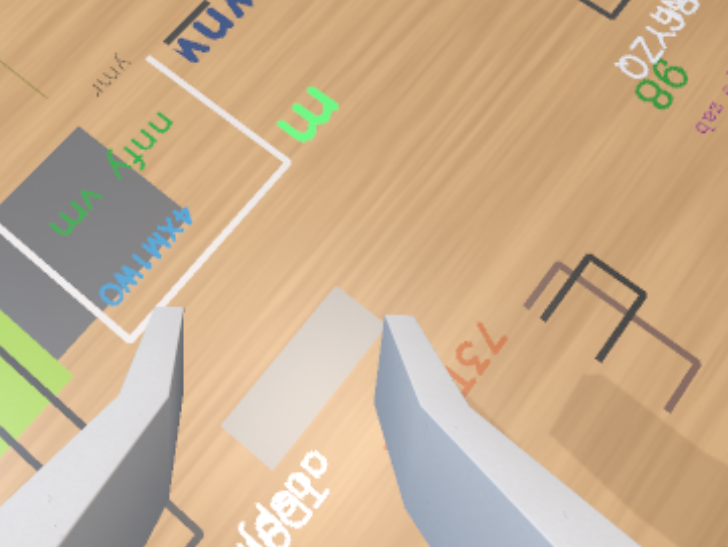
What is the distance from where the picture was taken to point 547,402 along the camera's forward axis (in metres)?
0.234

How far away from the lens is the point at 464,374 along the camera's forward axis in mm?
233

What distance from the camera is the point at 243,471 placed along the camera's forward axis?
215 mm

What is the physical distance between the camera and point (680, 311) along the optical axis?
0.248 metres

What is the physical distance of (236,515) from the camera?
21.1 cm

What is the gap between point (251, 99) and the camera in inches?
9.82

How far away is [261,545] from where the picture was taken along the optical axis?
0.210m

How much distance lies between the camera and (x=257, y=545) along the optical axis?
21.0 centimetres

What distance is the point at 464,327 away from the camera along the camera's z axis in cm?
23.7
